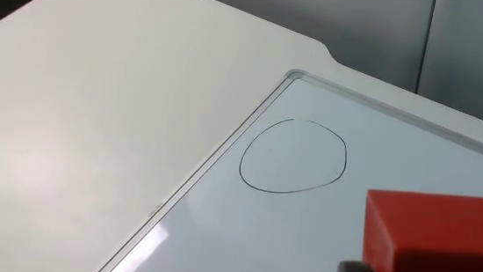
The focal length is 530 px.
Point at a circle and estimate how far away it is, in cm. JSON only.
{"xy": [295, 156], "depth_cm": 67.1}
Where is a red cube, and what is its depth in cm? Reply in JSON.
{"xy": [466, 238], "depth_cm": 9.9}
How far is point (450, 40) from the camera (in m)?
0.739
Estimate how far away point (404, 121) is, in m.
0.708
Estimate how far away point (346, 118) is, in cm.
71.4
